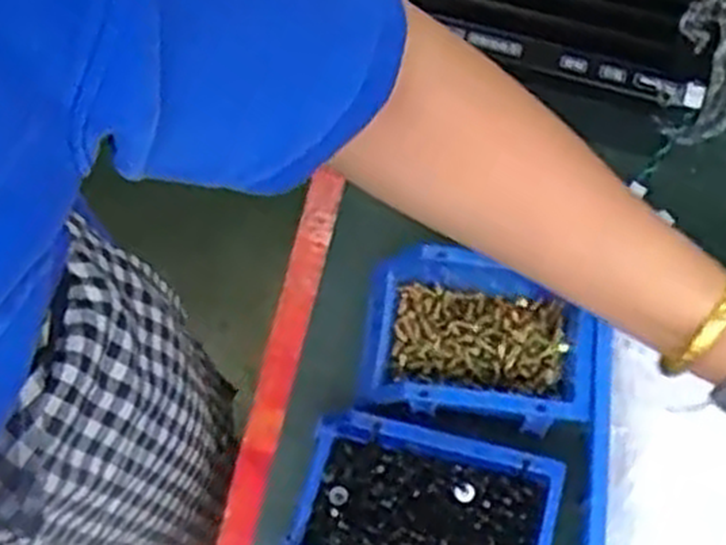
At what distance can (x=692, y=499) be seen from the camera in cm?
61.6

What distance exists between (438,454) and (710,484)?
180mm

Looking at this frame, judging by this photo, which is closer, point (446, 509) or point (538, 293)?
point (446, 509)

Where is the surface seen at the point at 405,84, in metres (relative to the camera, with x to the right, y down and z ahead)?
(0.019, -0.083, 0.429)

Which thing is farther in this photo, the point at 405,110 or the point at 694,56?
the point at 694,56

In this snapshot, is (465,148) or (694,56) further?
(694,56)

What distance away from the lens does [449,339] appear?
0.673 meters

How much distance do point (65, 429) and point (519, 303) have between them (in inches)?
12.76

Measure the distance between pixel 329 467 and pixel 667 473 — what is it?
0.219 metres

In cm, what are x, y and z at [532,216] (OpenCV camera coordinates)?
(7.9, -2.6, 44.9)

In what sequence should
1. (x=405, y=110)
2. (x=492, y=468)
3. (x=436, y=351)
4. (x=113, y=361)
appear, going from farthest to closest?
1. (x=436, y=351)
2. (x=492, y=468)
3. (x=113, y=361)
4. (x=405, y=110)

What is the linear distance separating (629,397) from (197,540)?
1.139 ft

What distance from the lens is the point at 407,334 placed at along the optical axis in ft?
2.185

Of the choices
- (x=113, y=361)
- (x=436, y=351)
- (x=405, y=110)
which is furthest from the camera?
(x=436, y=351)

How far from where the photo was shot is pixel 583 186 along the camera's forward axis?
0.443 metres

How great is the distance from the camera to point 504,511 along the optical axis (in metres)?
0.603

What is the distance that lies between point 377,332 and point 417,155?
0.795ft

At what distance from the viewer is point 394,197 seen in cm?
45.7

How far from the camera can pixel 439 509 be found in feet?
2.005

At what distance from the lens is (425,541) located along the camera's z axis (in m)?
0.594

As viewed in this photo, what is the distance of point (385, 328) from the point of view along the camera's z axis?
0.661m

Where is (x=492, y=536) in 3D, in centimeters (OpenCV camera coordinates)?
(8.1, 16.4, 60.0)

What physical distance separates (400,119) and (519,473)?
0.877 ft
